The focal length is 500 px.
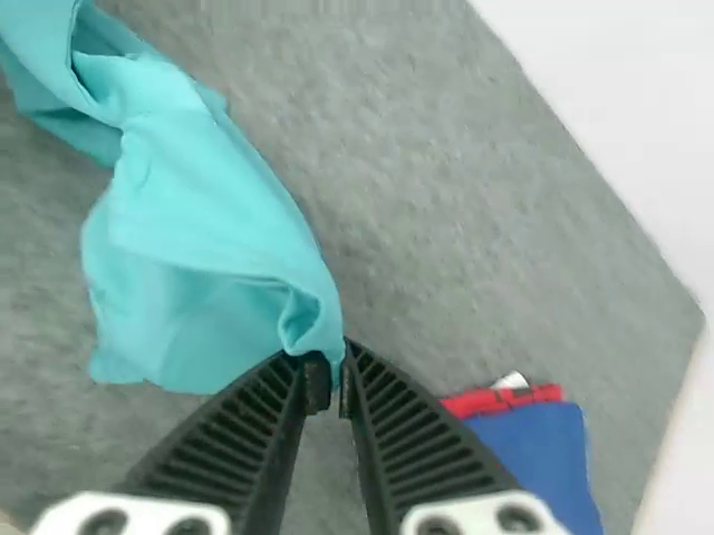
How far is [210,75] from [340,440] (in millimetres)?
262

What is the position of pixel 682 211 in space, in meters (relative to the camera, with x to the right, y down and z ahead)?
(0.314, -0.057, 0.504)

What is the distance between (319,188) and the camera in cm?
36.2

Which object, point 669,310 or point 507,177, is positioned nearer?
point 507,177

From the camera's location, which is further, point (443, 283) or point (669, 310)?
point (669, 310)

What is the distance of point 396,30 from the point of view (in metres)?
0.41

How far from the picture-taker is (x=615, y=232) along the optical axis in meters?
0.53

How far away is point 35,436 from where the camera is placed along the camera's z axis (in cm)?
26.4

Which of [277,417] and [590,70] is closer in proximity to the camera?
[277,417]

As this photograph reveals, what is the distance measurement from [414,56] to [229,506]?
1.322 ft

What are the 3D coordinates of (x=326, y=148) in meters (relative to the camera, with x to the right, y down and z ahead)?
(-0.030, -0.087, 0.368)

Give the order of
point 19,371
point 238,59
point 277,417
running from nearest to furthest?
point 277,417, point 19,371, point 238,59

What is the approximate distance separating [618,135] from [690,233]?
139 millimetres

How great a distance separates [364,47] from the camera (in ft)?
1.29

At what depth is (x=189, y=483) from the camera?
3.21 inches

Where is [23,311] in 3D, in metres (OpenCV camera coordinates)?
(-0.182, 0.023, 0.267)

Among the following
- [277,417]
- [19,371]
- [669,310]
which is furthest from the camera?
[669,310]

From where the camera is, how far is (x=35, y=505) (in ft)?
0.86

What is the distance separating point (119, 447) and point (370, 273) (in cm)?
19.5

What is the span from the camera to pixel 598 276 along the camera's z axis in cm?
50.9

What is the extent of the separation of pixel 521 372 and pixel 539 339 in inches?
1.48

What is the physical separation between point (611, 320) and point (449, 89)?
0.28 metres

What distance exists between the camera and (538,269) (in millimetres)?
467
